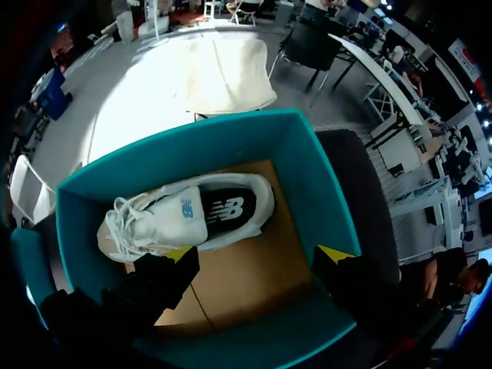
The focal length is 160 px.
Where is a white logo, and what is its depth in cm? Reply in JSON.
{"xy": [226, 211], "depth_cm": 22.5}
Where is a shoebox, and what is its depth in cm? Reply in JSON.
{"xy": [258, 311], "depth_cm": 22.9}
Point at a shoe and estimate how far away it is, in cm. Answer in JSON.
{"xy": [209, 211], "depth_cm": 21.9}
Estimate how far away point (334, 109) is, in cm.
156.1
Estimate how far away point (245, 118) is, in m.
0.170
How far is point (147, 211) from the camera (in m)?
0.164
